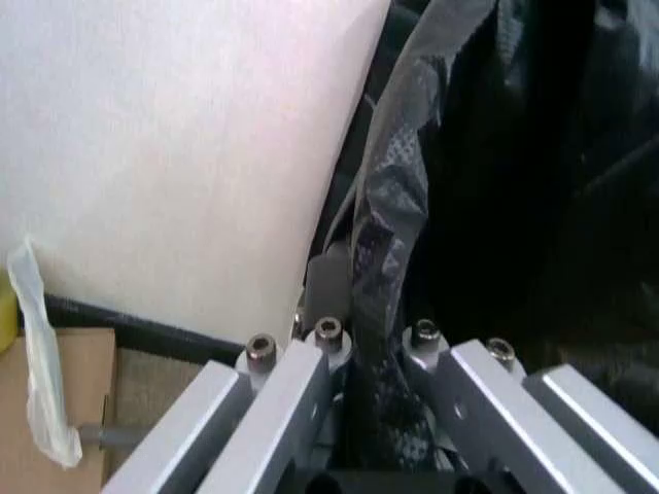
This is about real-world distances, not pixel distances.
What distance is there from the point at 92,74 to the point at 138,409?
31.7 cm

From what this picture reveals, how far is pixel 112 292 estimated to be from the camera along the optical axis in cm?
42.6

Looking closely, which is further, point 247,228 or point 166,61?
point 247,228

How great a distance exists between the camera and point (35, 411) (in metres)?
0.32

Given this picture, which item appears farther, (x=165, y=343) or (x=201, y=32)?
(x=165, y=343)

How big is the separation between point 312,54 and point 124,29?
0.16m

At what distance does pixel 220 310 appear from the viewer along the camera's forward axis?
0.46 m

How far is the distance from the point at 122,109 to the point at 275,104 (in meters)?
0.14

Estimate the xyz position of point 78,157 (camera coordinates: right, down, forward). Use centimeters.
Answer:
(-24.9, -6.8, 32.9)

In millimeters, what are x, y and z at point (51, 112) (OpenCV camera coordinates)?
(-256, -95, 305)

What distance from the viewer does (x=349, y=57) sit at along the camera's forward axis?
0.986 feet

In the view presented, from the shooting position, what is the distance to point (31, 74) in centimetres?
28.7

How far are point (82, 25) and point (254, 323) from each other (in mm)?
312

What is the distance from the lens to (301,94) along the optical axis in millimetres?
316

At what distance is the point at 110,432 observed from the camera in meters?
0.35

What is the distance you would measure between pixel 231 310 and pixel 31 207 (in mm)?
234

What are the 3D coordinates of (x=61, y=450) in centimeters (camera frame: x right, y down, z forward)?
(-25.4, 14.3, 31.4)

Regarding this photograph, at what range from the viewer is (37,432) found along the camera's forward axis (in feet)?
1.03

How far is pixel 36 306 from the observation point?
0.35 metres

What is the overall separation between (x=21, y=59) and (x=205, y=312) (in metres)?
0.27

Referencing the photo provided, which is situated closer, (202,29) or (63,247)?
(202,29)
